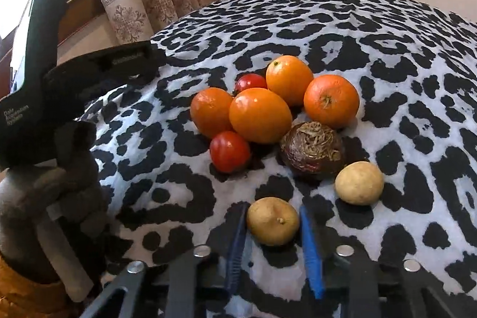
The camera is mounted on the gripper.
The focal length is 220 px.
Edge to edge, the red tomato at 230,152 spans 2.7 centimeters.
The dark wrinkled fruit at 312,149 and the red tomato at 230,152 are 5.2 centimeters apart.
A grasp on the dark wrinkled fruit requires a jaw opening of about 4.0 centimeters.
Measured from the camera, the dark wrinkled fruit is 13.0 centimeters away.
